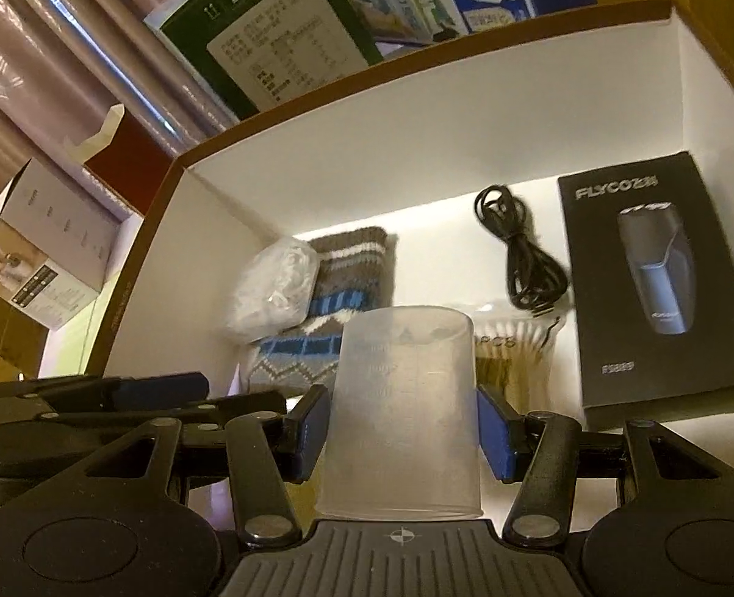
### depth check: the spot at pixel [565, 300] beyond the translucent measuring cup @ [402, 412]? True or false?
True.

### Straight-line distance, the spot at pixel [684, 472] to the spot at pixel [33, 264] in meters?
0.632 metres.

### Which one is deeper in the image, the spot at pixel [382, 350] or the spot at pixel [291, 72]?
The spot at pixel [291, 72].

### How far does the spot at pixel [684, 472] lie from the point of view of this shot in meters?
0.064 metres.

